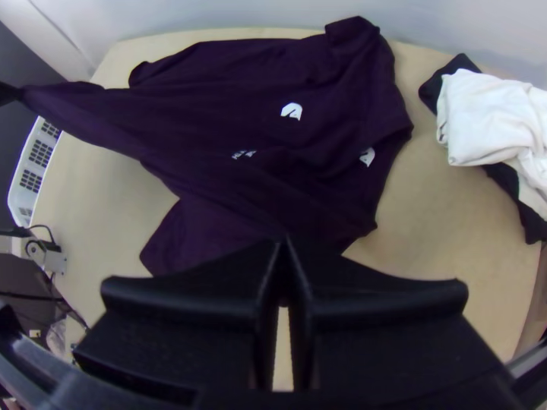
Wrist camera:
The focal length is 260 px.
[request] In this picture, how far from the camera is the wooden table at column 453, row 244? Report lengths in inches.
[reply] 11.7 inches
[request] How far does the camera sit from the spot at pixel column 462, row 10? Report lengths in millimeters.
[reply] 287 millimeters
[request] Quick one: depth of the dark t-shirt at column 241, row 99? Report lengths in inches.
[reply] 16.6 inches
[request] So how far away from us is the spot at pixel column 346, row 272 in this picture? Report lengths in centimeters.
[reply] 5.9 centimeters
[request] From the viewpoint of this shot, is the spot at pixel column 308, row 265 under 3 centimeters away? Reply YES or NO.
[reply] NO
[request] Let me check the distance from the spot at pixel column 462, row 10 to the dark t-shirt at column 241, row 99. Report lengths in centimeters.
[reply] 47.0 centimeters
